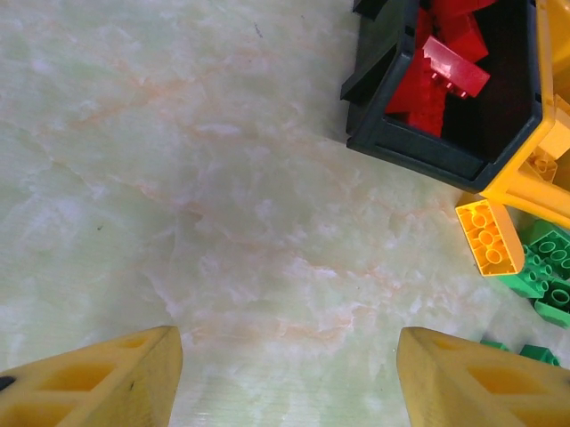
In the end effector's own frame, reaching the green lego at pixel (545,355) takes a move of 215 millimeters to the right, 174 millimeters down and 131 millimeters forward.
